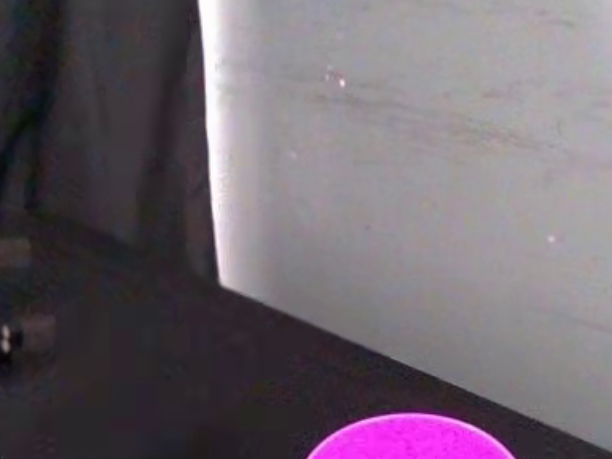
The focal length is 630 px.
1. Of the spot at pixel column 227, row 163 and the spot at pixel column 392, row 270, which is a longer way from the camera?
The spot at pixel column 227, row 163 is the more distant one.
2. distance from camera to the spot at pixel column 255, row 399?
It's about 47.2 cm away.
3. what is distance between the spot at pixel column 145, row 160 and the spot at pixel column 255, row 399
They're about 56.9 cm apart.
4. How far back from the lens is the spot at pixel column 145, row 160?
Depth: 95.6 cm.
